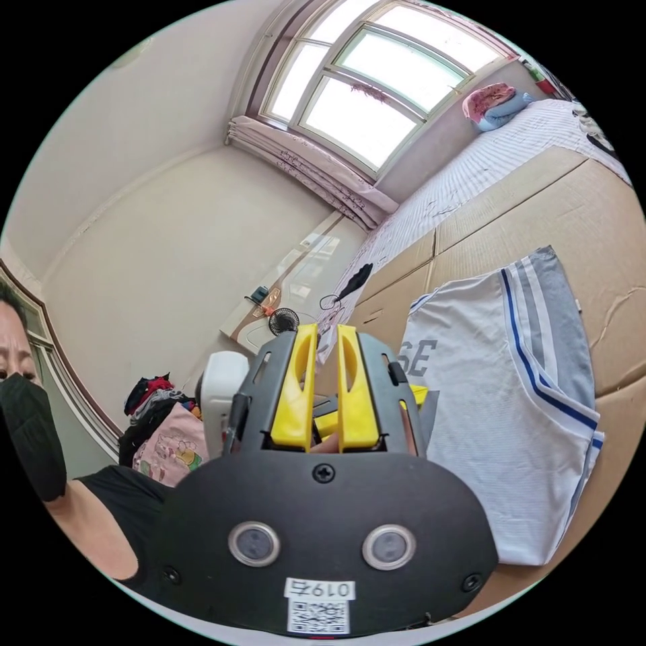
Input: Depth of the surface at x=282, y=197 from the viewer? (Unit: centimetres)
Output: 255 cm.
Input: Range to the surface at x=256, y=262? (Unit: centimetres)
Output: 211 cm.
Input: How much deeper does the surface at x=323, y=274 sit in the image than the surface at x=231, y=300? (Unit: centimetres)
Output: 38 cm.
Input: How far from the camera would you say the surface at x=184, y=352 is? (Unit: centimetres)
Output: 158 cm.
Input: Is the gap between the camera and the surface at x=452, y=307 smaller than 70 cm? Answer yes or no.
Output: Yes.
